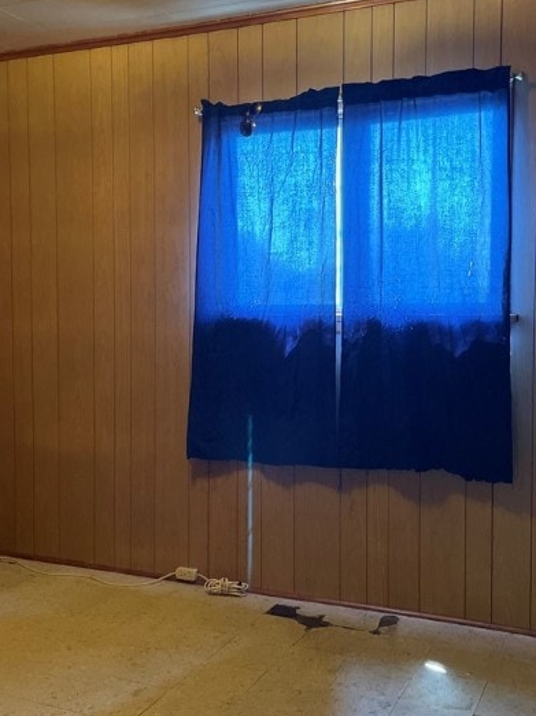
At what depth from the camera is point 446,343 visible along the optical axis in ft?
9.58

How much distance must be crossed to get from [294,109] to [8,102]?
5.32 feet

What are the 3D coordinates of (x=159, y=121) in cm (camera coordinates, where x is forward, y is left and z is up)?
(353, 50, 109)

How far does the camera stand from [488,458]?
286 cm

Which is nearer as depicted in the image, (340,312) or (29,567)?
(340,312)

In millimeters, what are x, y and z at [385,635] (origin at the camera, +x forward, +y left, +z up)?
(2919, -457, -1074)

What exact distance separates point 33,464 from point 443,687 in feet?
7.64

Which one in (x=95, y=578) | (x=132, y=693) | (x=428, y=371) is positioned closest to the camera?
(x=132, y=693)

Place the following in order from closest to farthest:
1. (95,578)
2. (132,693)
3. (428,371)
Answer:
(132,693)
(428,371)
(95,578)

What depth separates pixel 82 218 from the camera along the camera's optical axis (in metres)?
3.73

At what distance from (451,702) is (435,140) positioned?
2.00 m

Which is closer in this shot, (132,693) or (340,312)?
(132,693)

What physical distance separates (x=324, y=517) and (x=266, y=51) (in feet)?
6.65

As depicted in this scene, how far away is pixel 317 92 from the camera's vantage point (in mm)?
3110

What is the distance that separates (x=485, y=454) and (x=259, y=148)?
1560mm

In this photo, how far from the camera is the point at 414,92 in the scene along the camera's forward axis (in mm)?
2930

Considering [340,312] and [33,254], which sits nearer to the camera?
[340,312]

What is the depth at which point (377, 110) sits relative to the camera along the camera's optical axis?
2991 mm

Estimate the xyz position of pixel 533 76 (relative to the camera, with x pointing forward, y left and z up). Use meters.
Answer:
(2.83, -1.00, 1.06)

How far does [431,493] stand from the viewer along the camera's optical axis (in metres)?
3.05

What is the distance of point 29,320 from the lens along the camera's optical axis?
3.89m

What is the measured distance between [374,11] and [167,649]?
263 cm

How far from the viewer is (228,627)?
9.86 feet
